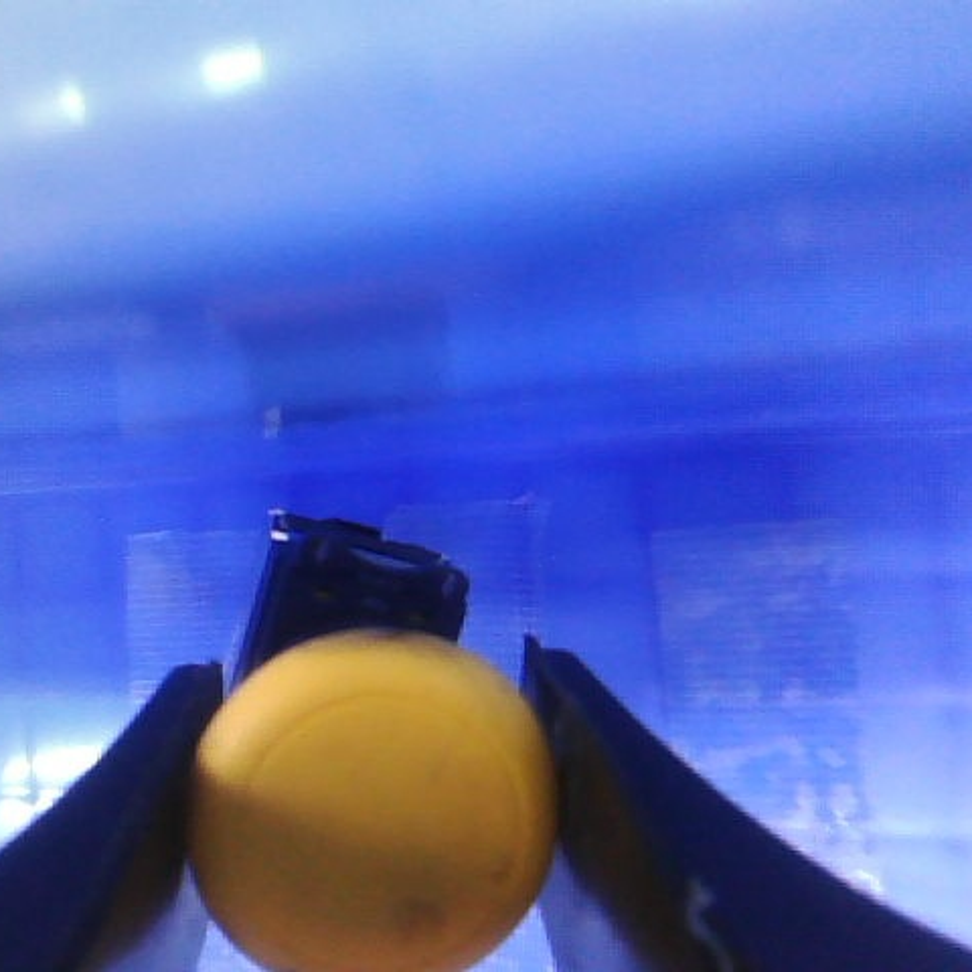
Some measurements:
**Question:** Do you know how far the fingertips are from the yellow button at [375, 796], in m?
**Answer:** Approx. 0.023 m.

